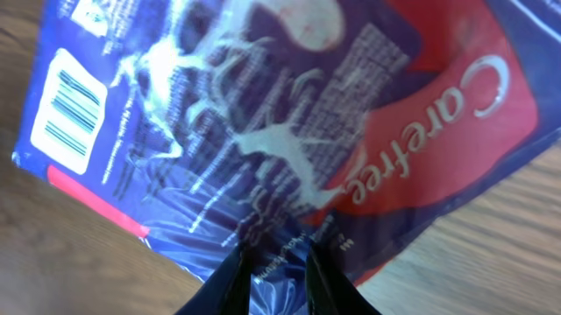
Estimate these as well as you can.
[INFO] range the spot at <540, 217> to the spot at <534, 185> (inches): 0.5
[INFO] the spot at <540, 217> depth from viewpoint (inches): 4.1
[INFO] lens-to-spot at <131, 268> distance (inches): 7.8
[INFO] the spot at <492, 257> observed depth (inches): 4.5
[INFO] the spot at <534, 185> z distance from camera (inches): 4.0
